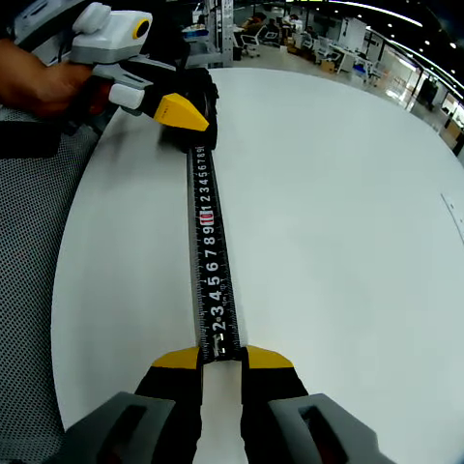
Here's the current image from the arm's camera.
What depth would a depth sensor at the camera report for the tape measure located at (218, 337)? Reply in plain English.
Its depth is about 10.8 centimeters.

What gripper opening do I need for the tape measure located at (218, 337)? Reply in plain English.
Approximately 2.2 centimeters.

